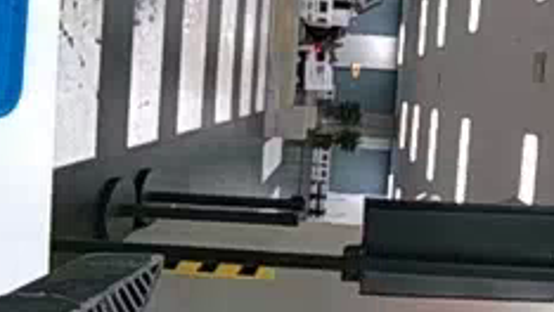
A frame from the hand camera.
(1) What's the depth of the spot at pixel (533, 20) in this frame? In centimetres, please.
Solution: about 419.7 centimetres
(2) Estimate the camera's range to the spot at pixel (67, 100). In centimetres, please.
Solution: about 209.0 centimetres
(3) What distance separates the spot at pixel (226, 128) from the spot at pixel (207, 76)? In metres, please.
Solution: about 0.811 metres
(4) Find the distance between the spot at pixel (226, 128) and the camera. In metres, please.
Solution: about 4.653 metres
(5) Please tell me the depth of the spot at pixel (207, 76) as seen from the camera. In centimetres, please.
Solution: about 392.7 centimetres
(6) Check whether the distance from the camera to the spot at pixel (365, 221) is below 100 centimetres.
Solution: no
